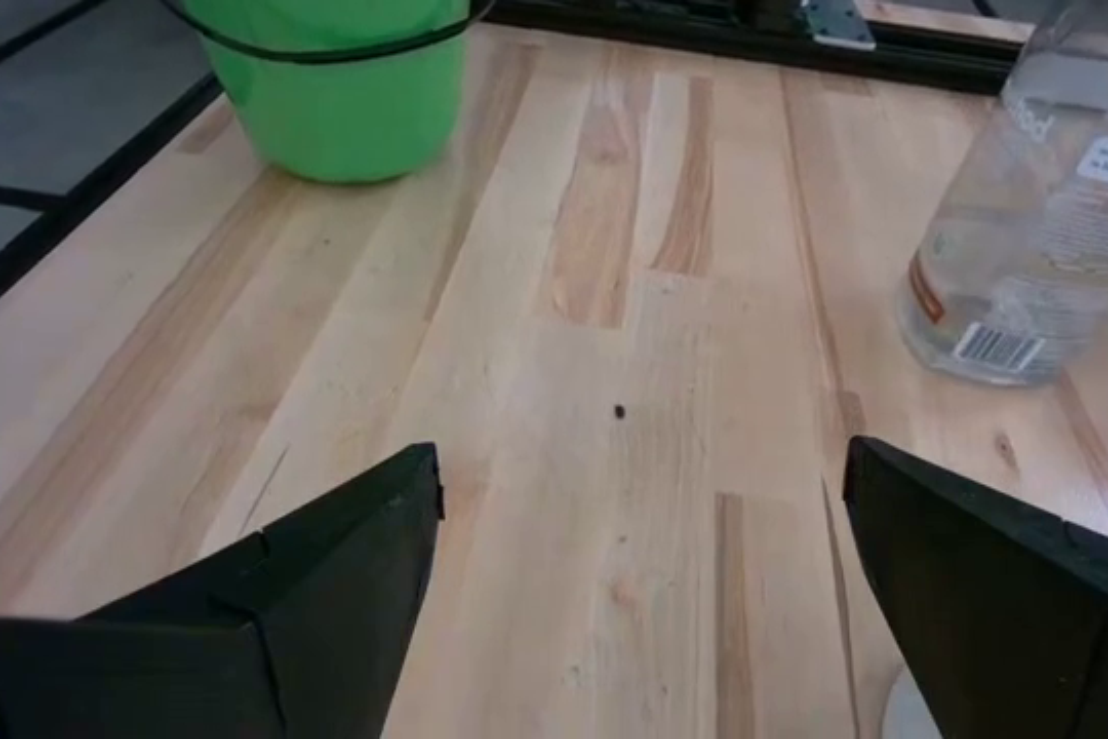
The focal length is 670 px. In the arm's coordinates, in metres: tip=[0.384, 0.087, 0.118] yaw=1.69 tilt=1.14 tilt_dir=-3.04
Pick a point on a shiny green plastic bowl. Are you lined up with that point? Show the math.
Shiny green plastic bowl: pixel (331, 83)
Going straight down, the gripper lands at: (613, 726)
Error right in the picture ≈ -0.133 m
Error up in the picture ≈ 0.244 m
Picture right, in the arm's axes = (cos(yaw), sin(yaw)) = (cos(1.69), sin(1.69)) = (-0.119, 0.993)
Picture up, in the arm's axes = (-sin(yaw), cos(yaw)) = (-0.993, -0.119)
Move = error right × picture right + error up × picture up = -0.133 × (-0.119, 0.993) + 0.244 × (-0.993, -0.119) = (-0.226, -0.161) m
New position = tip + move = (0.384, 0.087) + (-0.226, -0.161) = (0.158, -0.074) m
Distance to move = √((-0.226)² + (-0.161)²) = 0.277 m
Lined up (within 0.02 m)? 0.277 ≥ 0.02, so no
